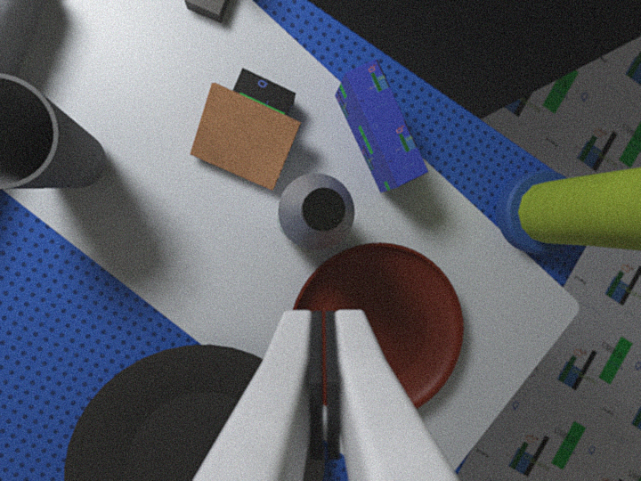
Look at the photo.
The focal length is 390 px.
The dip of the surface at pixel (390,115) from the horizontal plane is 0°.
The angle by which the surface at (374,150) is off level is 90°.
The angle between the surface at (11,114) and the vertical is 6°.
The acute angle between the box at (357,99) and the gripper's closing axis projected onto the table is 64°.
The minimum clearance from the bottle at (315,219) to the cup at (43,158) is 158 mm.
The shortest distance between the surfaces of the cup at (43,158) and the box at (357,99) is 226 mm.
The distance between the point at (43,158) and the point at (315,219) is 279 mm.
